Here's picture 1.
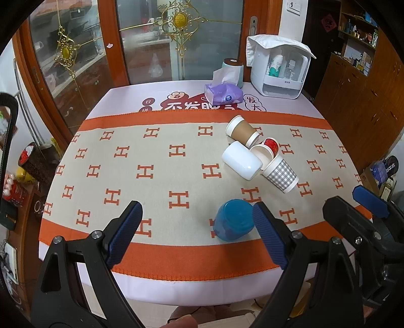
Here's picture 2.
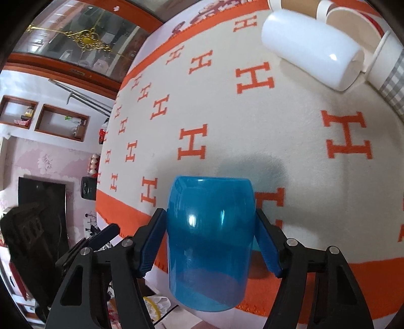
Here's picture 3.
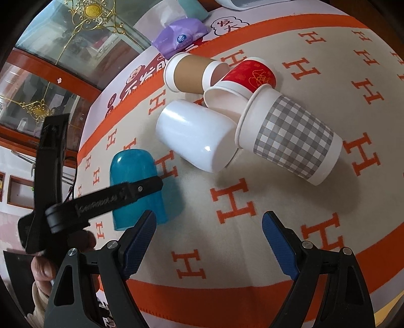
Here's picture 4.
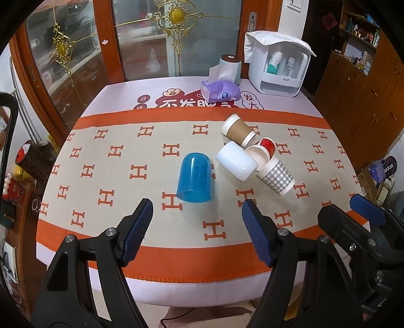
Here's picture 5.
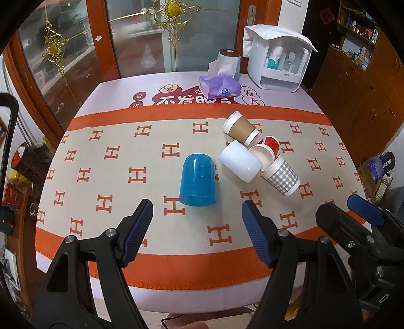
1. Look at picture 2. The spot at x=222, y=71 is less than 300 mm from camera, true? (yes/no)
yes
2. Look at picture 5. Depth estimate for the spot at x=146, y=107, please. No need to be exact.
520 mm
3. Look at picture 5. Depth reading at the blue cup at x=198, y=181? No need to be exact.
310 mm
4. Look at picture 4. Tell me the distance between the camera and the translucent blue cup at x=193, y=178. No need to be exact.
329 mm
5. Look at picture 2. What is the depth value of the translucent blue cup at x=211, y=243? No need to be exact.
88 mm
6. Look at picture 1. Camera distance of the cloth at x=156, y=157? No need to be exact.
438 mm
